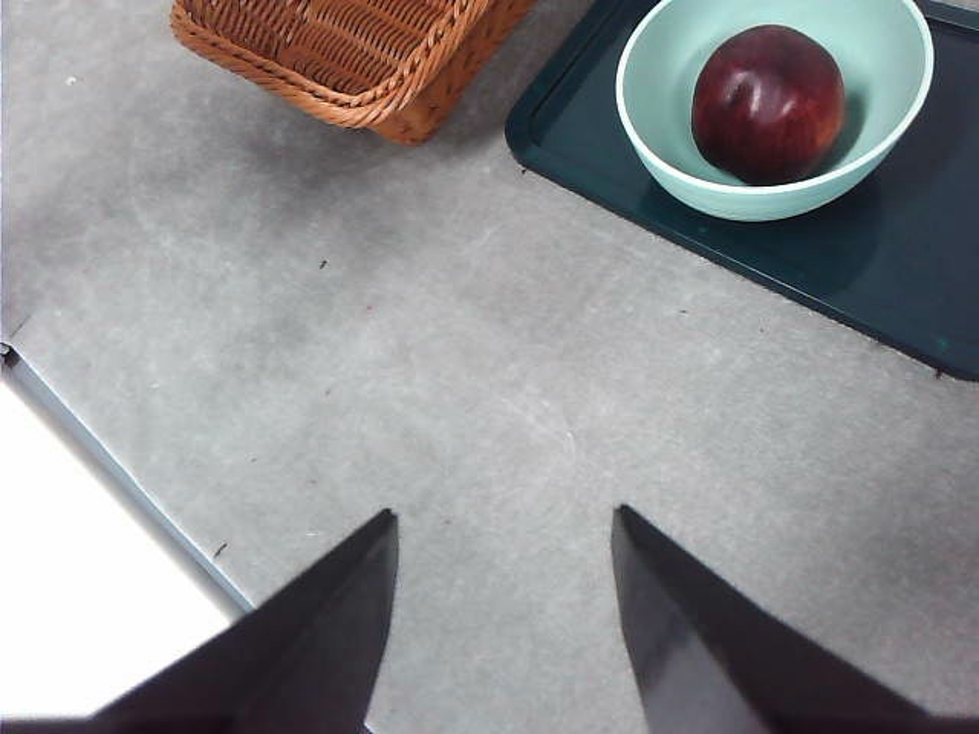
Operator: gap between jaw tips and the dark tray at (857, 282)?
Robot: around 9.4 inches
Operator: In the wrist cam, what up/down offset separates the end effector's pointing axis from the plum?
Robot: up: 2.7 inches
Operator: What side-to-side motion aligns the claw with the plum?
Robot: right: 4.1 inches
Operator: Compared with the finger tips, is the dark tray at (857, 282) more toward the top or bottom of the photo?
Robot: top
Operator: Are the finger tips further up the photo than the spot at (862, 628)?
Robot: yes
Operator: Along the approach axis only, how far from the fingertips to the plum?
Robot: around 7.6 inches
